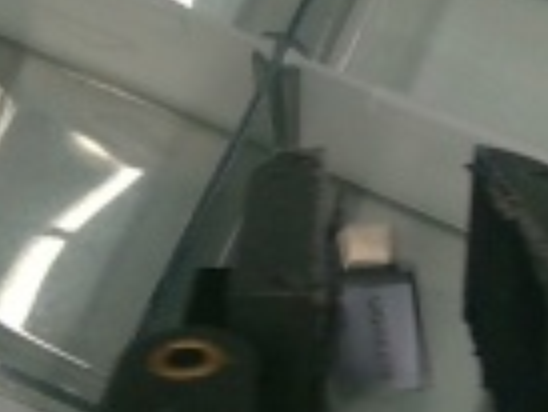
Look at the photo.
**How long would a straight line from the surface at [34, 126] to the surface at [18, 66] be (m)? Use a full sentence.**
Measured in 3D, the distance from the surface at [34, 126] to the surface at [18, 66] is 0.012 meters.

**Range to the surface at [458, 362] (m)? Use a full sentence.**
The distance from the camera to the surface at [458, 362] comes out to 0.141 meters.

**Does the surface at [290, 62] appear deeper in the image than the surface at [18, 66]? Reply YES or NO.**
NO

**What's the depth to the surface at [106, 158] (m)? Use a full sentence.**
The picture puts the surface at [106, 158] at a depth of 0.151 meters.

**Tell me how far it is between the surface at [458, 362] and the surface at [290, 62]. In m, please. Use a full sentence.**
The distance from the surface at [458, 362] to the surface at [290, 62] is 0.060 meters.

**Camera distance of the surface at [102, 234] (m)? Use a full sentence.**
The picture puts the surface at [102, 234] at a depth of 0.148 meters.

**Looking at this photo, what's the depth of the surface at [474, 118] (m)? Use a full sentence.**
The distance from the camera to the surface at [474, 118] comes out to 0.151 meters.

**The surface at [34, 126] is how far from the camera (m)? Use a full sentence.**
In camera coordinates, the surface at [34, 126] has a depth of 0.153 meters.

